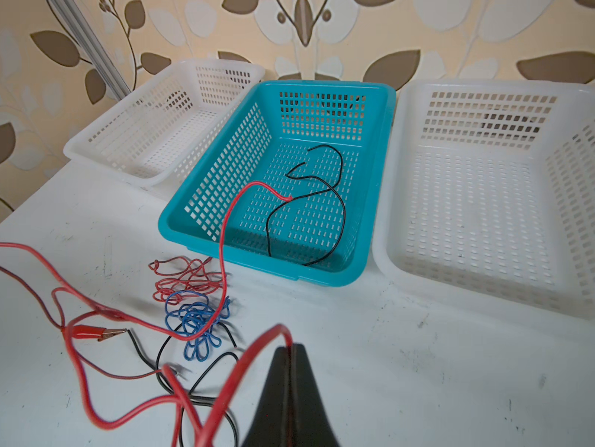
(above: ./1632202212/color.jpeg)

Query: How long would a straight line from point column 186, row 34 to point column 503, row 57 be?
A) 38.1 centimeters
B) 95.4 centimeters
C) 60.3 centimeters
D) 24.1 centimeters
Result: C
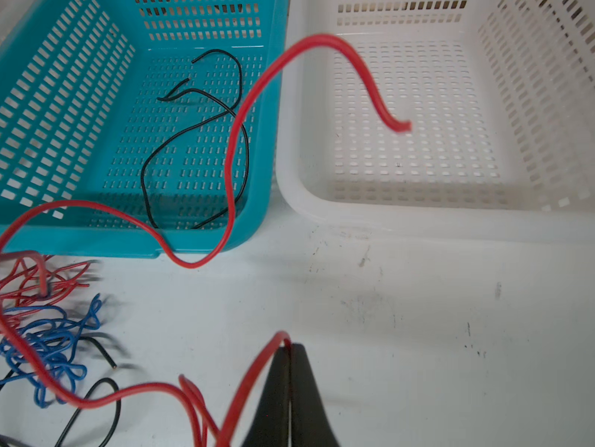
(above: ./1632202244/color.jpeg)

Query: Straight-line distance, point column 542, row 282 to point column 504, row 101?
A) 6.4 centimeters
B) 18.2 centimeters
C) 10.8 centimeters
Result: B
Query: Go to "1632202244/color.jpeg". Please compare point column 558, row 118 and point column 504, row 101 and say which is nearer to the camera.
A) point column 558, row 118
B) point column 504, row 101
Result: A
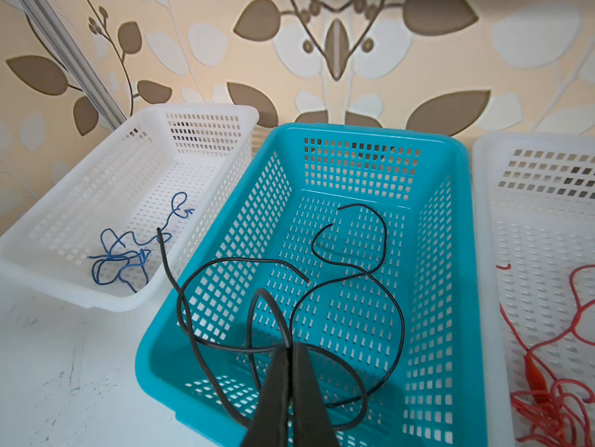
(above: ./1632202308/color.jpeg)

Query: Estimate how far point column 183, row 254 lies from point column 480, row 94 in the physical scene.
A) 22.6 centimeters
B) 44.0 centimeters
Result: B
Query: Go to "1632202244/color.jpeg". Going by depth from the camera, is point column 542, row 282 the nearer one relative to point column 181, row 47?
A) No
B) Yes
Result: B
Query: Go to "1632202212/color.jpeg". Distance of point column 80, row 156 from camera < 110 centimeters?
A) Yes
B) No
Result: A
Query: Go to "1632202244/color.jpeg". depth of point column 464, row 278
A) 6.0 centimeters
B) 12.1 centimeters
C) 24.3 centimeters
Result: C
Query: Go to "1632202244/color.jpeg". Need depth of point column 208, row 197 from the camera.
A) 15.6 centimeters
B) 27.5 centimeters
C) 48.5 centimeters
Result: B
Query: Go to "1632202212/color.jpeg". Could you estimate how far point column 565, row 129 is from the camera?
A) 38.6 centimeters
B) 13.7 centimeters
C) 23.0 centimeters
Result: A
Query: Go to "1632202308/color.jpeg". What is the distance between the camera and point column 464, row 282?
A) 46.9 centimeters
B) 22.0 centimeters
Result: B
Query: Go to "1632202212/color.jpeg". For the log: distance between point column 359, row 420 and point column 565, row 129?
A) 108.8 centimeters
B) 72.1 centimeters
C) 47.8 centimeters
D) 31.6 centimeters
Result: C
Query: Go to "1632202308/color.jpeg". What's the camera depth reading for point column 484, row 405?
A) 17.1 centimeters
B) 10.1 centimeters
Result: A
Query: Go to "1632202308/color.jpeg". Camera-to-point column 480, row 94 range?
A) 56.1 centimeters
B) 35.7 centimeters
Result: B
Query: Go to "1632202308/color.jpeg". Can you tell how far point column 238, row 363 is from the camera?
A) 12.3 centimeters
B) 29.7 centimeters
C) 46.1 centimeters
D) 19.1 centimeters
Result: B
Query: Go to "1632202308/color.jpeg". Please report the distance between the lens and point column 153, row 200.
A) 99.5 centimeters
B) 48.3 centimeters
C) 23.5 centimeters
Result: B
